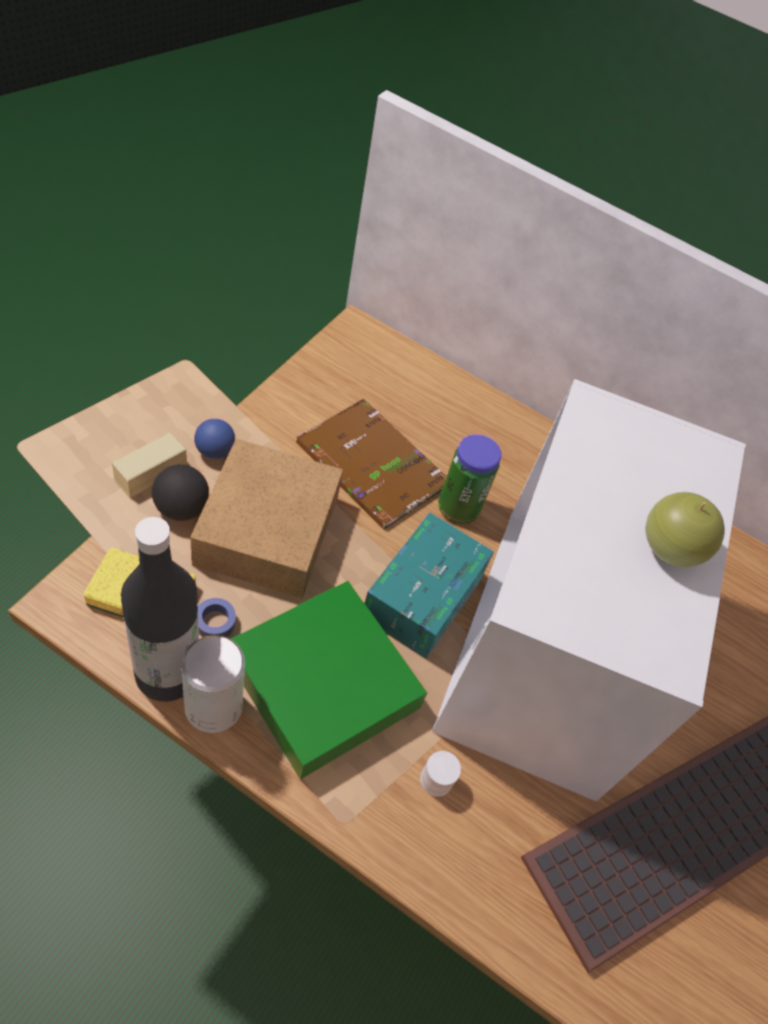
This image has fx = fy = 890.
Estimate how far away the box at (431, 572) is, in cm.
115.8
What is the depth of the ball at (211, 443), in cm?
124.6
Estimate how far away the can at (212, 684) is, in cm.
92.0
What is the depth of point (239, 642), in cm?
103.6
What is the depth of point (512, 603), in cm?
84.8
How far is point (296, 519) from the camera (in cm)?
112.5
